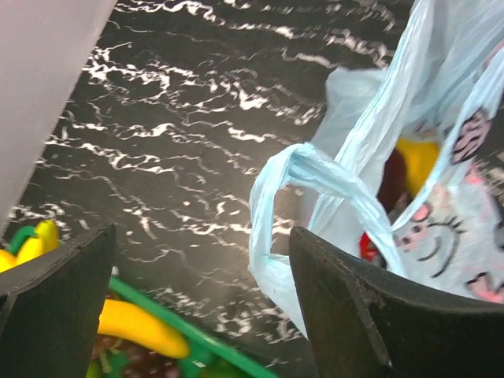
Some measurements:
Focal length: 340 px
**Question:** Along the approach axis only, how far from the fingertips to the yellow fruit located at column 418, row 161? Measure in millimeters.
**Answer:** 193 millimeters

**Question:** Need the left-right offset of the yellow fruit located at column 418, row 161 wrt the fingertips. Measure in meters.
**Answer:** Right by 0.25 meters

